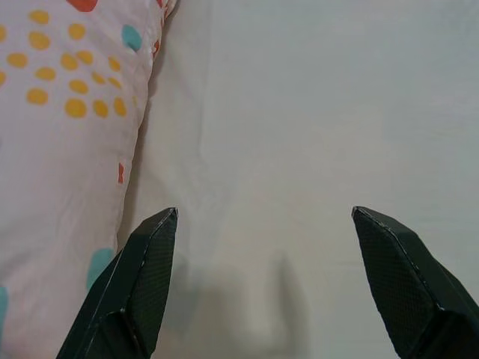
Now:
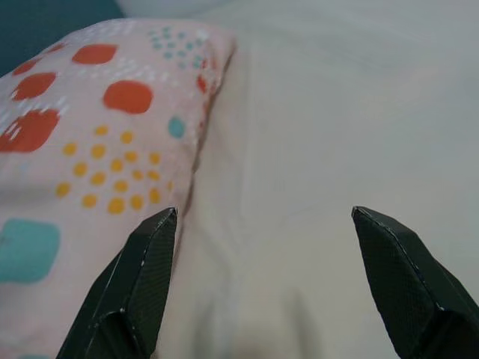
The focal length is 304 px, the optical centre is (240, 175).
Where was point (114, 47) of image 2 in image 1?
out of view
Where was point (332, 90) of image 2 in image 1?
[309, 14]
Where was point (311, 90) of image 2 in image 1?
[285, 15]
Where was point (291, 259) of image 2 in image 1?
[261, 200]
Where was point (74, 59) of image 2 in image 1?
out of view
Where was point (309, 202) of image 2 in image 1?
[281, 137]
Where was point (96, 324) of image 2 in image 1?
on the gripper
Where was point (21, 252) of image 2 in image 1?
out of view
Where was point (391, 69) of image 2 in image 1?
out of view
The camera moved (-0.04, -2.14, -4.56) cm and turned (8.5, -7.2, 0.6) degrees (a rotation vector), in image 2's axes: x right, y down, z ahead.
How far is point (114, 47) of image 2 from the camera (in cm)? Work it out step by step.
In image 1: out of view, so can't triangulate
Depth by eye ≈ 40.3 cm
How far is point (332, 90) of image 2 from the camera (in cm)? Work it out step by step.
In image 1: (309, 14)
Lens distortion: small
Without the rotation = (309, 14) rotated by (-8.5, 7.2, -0.6) degrees = (343, 63)
Shift in y = 63 − 90 = -27 px
Pixels from centre = 63 − 175 = -112 px
Depth = (focal length × move down − pixels from centre × move ahead) / shift = (304 × (-2.14) − (-112) × (-4.56)) / (-27) = (-650.56 − 510.72) / (-27) = -1161.28 / (-27) = 43.0 cm
